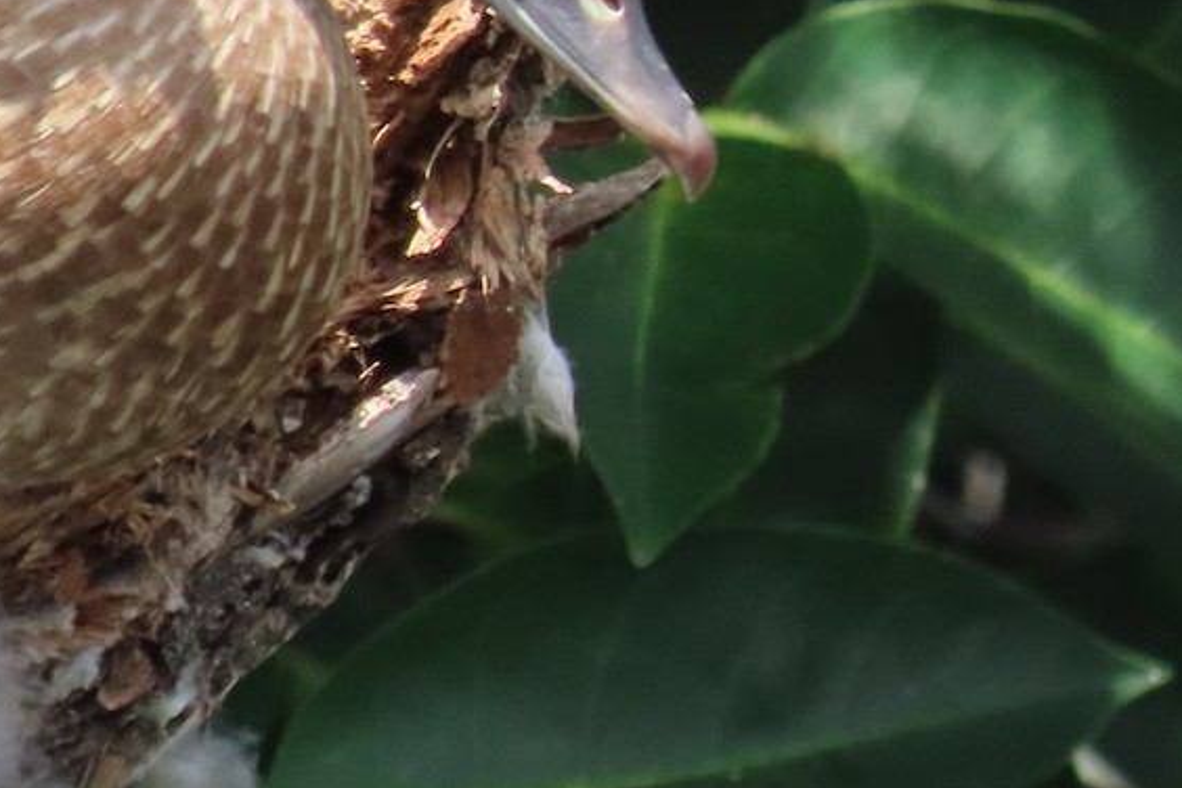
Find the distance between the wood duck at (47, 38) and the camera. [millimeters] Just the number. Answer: 579
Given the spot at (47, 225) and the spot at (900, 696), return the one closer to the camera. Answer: spot at (47, 225)
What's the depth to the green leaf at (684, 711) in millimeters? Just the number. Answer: 673
